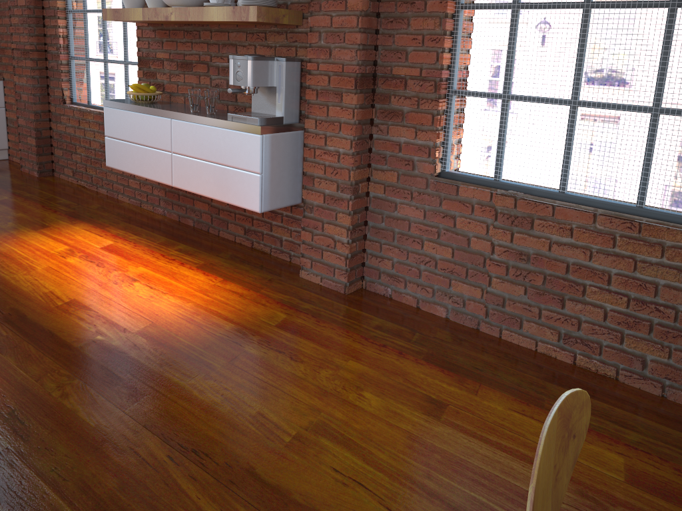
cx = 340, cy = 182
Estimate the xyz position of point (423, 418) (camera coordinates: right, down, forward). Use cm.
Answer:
(30, 85, 210)

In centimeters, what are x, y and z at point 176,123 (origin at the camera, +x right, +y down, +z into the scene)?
(-100, -36, 357)

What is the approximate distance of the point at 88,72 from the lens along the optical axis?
5.03 metres

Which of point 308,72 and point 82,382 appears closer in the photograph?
point 82,382

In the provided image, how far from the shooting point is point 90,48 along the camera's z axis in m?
10.0

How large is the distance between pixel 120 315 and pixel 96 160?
8.46ft

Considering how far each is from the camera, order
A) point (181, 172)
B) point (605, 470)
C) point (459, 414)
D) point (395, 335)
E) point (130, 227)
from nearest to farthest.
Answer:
1. point (605, 470)
2. point (459, 414)
3. point (395, 335)
4. point (181, 172)
5. point (130, 227)

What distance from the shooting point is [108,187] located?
16.1ft

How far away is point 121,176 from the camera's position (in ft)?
15.6

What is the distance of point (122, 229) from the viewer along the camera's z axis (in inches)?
160

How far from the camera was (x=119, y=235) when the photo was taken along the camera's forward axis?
3.92 metres

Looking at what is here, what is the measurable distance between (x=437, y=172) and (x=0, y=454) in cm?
206

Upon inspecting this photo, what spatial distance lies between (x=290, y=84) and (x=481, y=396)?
1880mm

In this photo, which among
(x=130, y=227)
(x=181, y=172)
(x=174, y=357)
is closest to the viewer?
(x=174, y=357)

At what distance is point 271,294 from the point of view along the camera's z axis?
122 inches

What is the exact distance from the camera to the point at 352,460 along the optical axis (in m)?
1.87

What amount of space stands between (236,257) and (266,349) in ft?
3.79

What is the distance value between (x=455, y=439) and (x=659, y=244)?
1078mm

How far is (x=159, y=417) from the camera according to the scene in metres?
2.04

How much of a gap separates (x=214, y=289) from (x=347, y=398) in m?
1.19

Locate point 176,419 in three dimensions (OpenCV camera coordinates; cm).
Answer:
(-57, 83, 203)

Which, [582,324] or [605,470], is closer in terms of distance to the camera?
[605,470]

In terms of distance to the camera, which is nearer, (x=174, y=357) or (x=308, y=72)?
(x=174, y=357)
